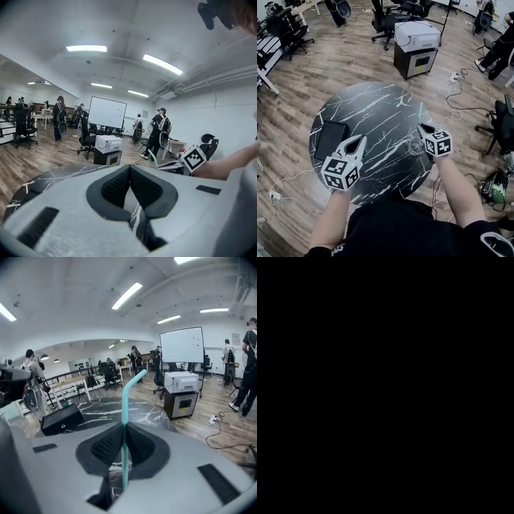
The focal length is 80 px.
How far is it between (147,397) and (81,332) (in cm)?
338.9

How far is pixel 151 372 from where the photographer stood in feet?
17.485

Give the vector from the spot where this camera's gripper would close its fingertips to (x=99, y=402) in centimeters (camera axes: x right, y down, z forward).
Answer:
(-23.2, 9.0, 48.9)

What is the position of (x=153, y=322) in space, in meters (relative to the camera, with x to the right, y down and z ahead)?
(1.649, -3.976, 3.848)

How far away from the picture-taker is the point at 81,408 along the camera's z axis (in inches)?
20.72

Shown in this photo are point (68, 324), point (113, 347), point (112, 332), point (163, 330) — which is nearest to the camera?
point (68, 324)

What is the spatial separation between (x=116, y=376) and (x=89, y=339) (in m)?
1.912

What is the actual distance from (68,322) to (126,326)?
2730 millimetres

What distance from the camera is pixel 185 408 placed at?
1.022 meters

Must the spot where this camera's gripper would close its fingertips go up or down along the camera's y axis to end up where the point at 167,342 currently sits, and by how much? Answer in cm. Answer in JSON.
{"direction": "up", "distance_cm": 131.4}

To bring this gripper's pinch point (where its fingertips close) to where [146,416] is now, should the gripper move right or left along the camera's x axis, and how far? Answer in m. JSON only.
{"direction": "right", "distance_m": 0.111}

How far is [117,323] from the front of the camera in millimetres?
3101

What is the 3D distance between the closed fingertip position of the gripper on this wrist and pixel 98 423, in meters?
0.337

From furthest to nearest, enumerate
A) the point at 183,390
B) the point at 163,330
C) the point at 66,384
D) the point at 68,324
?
the point at 163,330
the point at 68,324
the point at 66,384
the point at 183,390

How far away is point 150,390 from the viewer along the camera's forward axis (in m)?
2.463

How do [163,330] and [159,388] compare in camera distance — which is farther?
[163,330]

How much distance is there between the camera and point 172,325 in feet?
11.477

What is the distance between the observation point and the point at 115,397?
2.129 ft

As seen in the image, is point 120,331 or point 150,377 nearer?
point 120,331

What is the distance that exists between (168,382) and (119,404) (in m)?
0.821

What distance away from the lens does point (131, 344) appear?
524.5cm

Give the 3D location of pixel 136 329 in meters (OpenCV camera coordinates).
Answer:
(0.482, -3.247, 3.788)

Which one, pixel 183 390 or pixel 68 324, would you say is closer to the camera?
pixel 183 390

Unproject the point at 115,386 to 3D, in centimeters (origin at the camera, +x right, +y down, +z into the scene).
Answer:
(-55.3, 3.3, 323.2)

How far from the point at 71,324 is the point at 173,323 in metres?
5.303

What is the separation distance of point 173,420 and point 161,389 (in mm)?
1081

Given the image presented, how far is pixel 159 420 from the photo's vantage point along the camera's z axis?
338 millimetres
